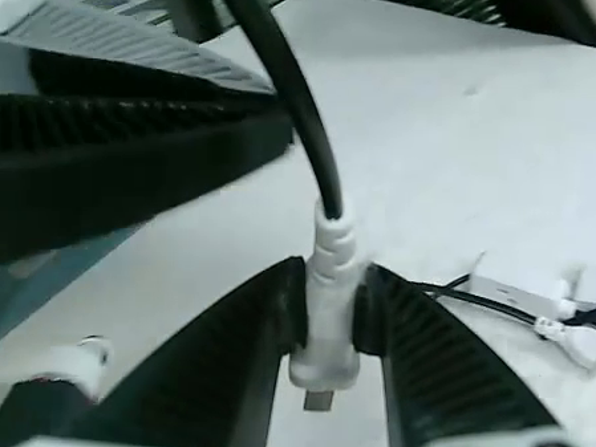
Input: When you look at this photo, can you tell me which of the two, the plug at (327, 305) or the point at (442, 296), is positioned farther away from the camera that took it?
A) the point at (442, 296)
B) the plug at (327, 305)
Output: A)
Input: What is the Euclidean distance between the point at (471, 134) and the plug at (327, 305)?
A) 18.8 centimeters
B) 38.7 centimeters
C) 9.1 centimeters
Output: B)
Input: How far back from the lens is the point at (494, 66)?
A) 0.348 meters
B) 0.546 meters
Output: B)
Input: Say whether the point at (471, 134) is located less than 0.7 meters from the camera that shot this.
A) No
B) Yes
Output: B)
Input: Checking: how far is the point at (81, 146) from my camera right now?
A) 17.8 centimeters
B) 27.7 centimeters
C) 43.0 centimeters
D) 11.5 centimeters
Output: D)
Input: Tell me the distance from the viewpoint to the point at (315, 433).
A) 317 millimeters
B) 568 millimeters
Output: A)
